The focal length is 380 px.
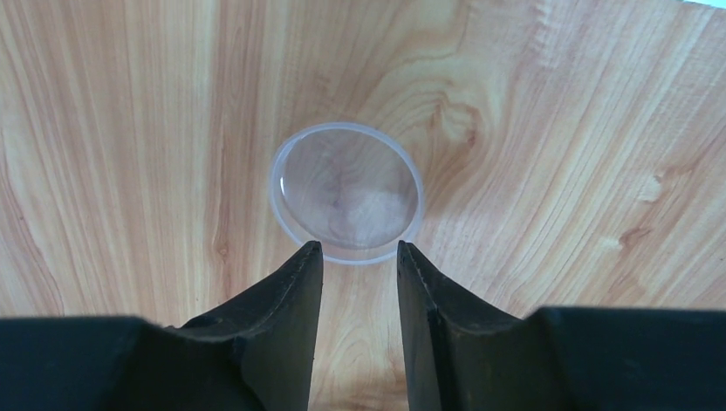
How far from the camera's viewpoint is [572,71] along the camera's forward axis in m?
0.124

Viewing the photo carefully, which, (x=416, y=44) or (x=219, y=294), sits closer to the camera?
(x=416, y=44)

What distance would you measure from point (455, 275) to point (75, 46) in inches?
7.52

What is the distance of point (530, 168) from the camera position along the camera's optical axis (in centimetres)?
14.2

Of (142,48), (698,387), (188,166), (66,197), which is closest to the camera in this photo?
(698,387)

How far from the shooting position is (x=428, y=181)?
15.3 cm

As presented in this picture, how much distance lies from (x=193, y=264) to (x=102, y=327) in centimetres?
18.4

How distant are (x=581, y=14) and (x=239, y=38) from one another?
0.384ft

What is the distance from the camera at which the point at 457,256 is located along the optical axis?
6.61 inches

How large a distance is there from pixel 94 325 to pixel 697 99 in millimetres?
166

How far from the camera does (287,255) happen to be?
7.35 inches

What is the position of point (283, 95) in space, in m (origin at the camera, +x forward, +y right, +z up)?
(0.147, -0.031, 0.043)

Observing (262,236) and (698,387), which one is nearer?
(698,387)

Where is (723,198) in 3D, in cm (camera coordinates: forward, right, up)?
(13.4, 13.0, 0.3)

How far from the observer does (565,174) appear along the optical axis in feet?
0.463

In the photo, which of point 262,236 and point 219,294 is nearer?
point 262,236

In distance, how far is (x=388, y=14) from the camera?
126 mm

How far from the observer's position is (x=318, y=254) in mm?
140

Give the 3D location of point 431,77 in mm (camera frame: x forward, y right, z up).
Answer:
(133, 24, 46)

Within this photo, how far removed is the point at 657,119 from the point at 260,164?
0.492ft

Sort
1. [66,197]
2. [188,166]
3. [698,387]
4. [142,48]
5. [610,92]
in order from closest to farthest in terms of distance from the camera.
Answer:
[698,387] → [610,92] → [142,48] → [188,166] → [66,197]

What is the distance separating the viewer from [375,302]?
0.626ft

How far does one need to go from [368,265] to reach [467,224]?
0.167 ft
